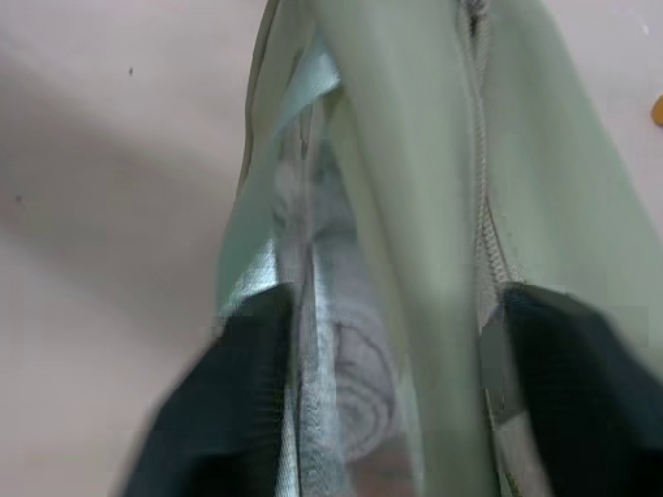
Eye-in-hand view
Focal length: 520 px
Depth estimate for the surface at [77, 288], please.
22.7 cm.
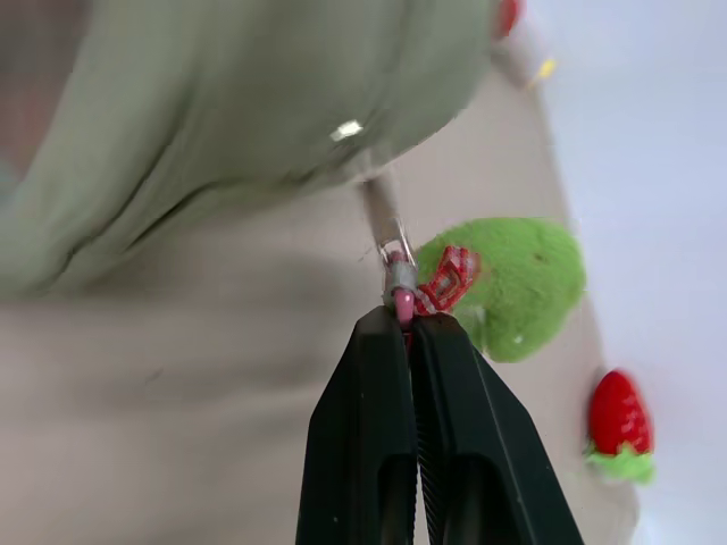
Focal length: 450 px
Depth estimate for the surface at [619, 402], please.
44.2 cm.
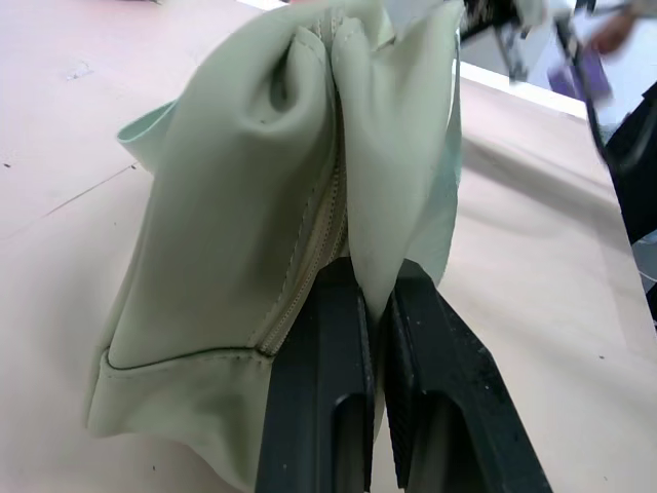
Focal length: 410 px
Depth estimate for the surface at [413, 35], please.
9.3 cm.
